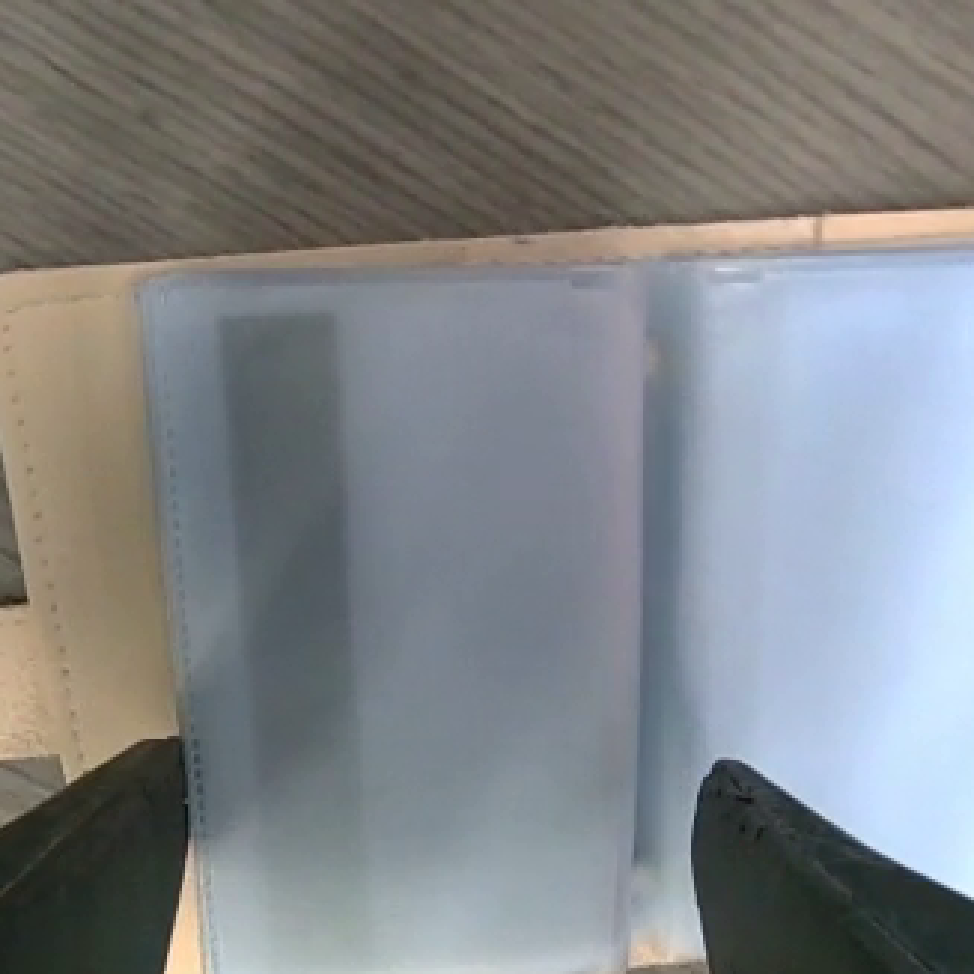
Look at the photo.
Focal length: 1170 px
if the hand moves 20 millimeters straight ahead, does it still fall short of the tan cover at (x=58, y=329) yes
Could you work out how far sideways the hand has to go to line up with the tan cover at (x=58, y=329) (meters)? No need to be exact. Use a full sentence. The arm's lateral step to align the jaws with the tan cover at (x=58, y=329) is 0.05 meters left.
